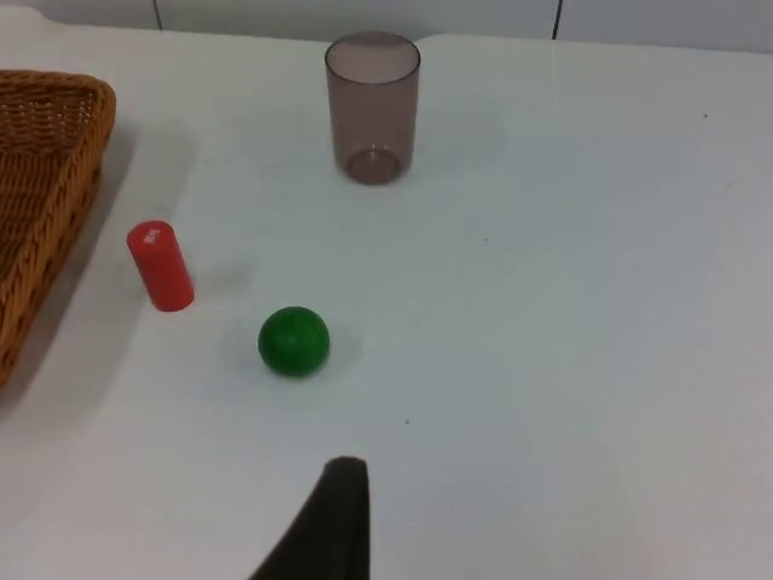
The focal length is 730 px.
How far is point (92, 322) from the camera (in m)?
0.491
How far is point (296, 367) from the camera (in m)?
0.444
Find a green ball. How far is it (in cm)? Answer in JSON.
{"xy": [292, 342], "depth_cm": 43.5}
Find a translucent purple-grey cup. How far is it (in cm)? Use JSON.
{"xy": [372, 108], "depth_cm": 52.1}
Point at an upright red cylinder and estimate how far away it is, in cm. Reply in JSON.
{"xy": [161, 265], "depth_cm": 46.4}
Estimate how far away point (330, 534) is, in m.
0.089
